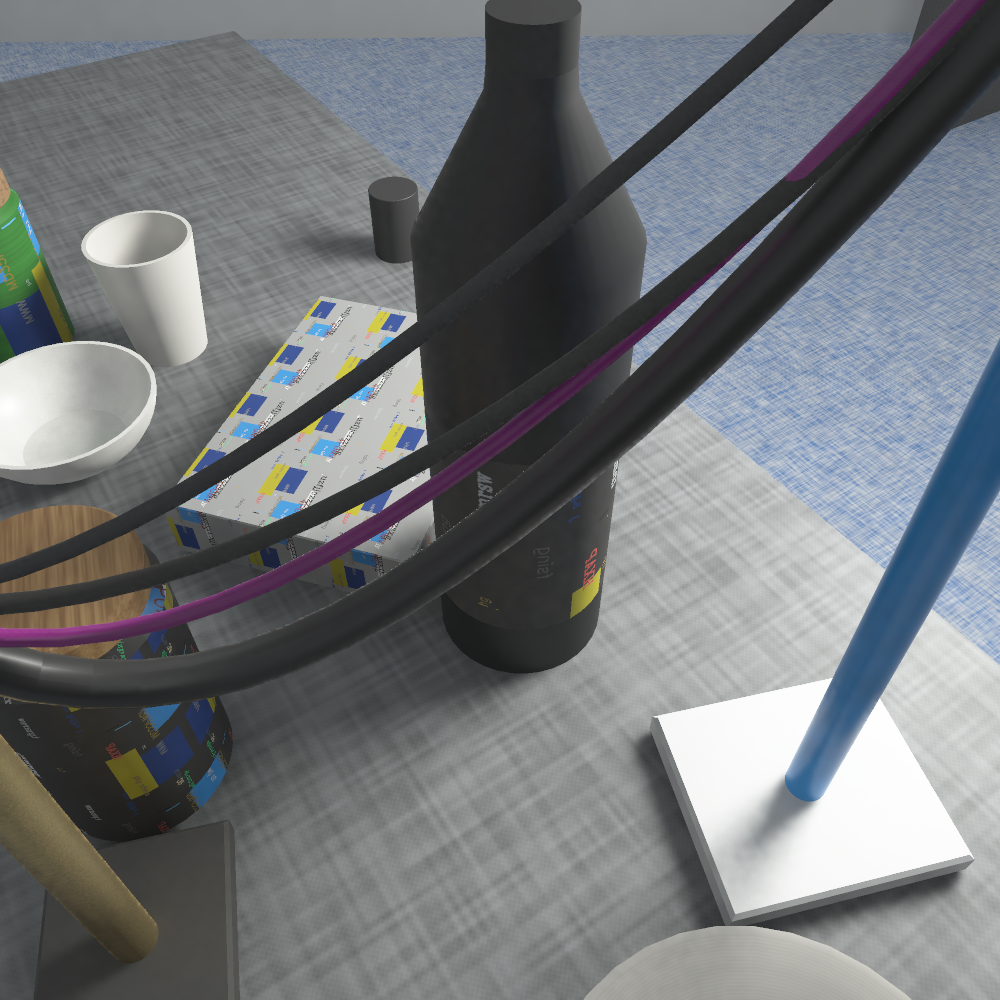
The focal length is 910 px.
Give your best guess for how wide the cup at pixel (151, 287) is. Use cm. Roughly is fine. About 6 cm across.
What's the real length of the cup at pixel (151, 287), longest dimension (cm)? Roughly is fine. 11 cm.
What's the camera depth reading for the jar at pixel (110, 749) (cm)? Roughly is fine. Depth: 36 cm.
